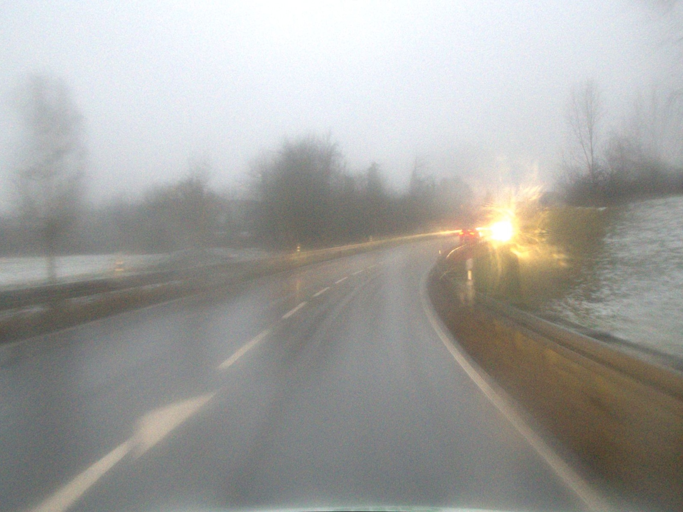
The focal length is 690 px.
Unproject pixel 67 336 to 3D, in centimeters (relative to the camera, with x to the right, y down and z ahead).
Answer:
(-470, 132, 1191)

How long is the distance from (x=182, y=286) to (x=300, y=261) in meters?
18.0

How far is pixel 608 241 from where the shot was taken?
2620 centimetres

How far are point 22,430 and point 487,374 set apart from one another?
17.7ft

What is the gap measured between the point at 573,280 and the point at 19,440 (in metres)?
22.9

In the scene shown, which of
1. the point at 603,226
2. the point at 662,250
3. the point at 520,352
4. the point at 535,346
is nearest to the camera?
the point at 520,352

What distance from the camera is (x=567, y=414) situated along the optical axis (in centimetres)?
685

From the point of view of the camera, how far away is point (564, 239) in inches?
1197

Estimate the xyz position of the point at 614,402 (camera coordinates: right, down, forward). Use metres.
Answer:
(2.95, 1.51, 7.42)

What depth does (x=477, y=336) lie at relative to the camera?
43.0 feet

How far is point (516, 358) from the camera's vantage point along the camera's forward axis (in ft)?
34.0

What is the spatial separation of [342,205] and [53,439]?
60162mm

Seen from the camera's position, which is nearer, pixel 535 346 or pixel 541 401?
pixel 541 401

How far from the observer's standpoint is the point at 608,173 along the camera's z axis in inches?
1923

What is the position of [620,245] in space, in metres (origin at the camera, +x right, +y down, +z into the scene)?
(10.32, -0.36, 25.37)

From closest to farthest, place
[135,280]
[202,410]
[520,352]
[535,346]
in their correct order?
[202,410], [520,352], [535,346], [135,280]

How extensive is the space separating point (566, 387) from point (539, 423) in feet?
5.81

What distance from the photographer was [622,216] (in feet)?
89.1

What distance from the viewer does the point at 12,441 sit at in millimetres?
5437

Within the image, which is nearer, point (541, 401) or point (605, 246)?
point (541, 401)

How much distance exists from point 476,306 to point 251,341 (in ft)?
19.1

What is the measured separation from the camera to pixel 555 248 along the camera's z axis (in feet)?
98.9

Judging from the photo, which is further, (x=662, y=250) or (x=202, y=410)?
(x=662, y=250)
